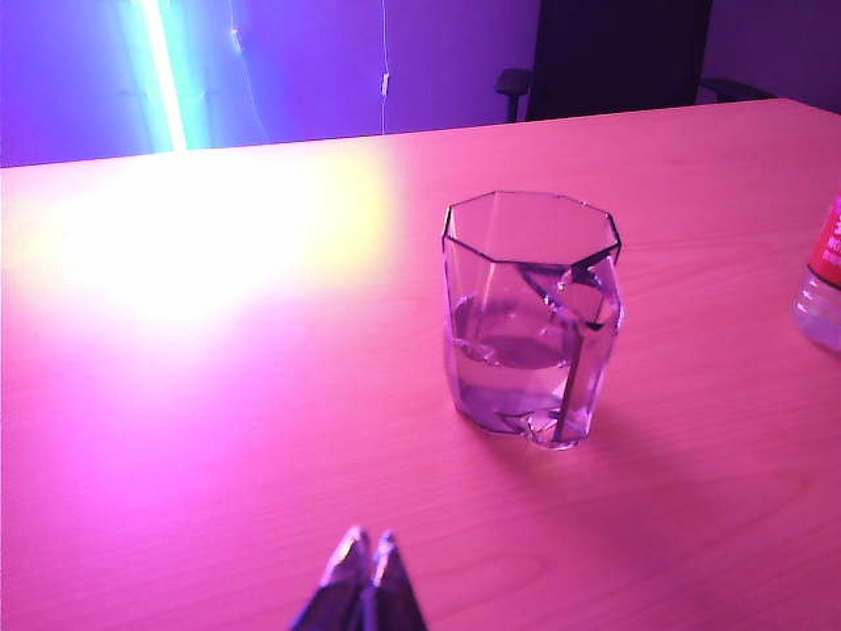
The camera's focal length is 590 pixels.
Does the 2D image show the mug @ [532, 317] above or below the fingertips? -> The mug @ [532, 317] appears above the fingertips in the 2D image.
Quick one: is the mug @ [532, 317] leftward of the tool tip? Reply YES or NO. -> NO.
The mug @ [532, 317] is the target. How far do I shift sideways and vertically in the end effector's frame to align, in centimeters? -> You'd move 4.9 cm right and 3.8 cm down.
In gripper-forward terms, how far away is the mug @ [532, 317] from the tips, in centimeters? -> That'd be 14.8 cm.
